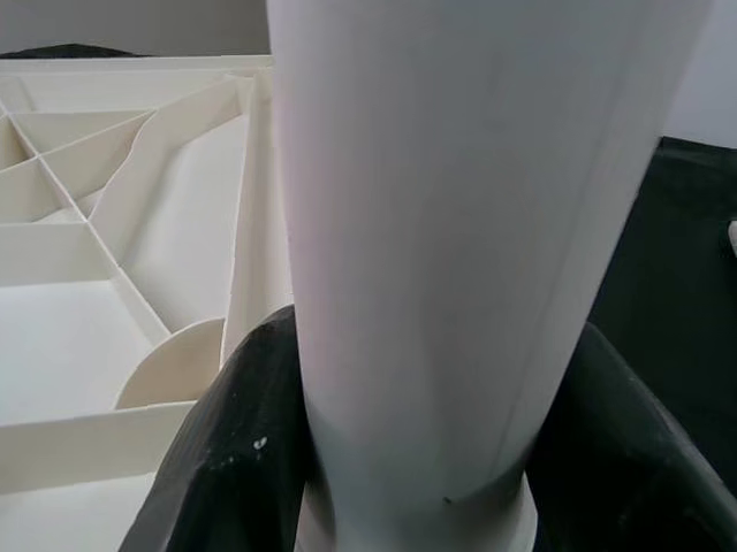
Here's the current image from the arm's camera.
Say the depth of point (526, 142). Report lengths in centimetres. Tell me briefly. It's 4.6 centimetres away.
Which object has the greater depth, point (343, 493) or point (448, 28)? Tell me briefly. Point (343, 493), I'd say.
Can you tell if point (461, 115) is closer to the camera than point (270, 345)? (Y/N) Y
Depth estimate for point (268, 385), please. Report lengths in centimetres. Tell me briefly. 6.1 centimetres or so.
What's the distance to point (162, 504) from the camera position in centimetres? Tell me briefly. Looks like 5.5 centimetres.
